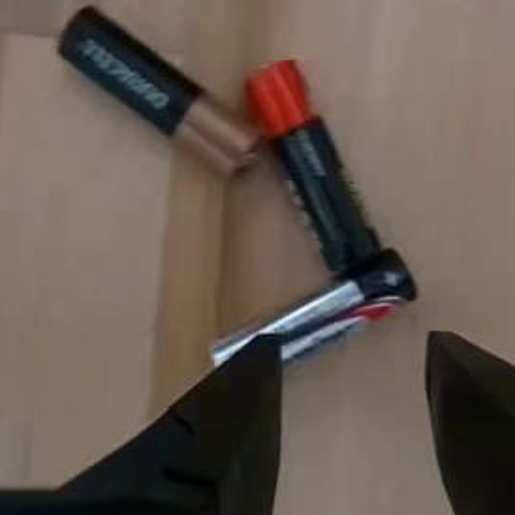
- In the real world, how long is the small black-and-copper cylindrical battery near (104, 51)?
- Roughly 4.9 cm.
- width of the small black-and-copper cylindrical battery near (104, 51)?
- Roughly 1.2 cm.
- How far off is the small black-and-copper cylindrical battery near (104, 51) from whoever took this picture?
- Roughly 13.1 cm.
